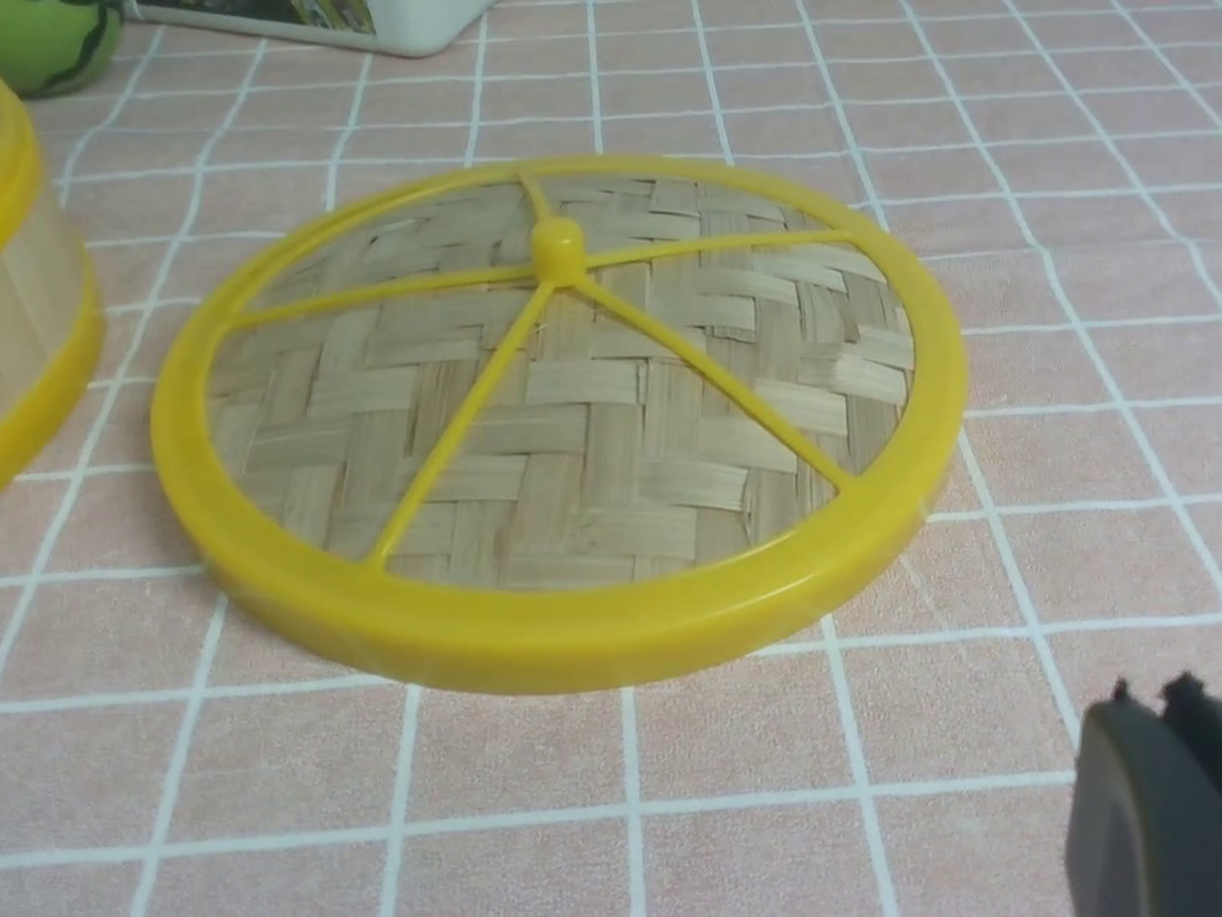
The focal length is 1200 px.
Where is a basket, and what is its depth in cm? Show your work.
Position in the image: (557, 409)
Edges: (160, 475), (965, 374)
Span in the image = sqrt((965 - 160)^2 + (475 - 374)^2) = 811 px
Actual span: about 20.9 cm
Depth = focal length * actual span / span in the image = 1200 * 20.9 / 811 = 30.9 cm
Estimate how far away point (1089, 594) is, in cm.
29.1
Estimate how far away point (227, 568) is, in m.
0.282
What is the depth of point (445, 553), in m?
0.275
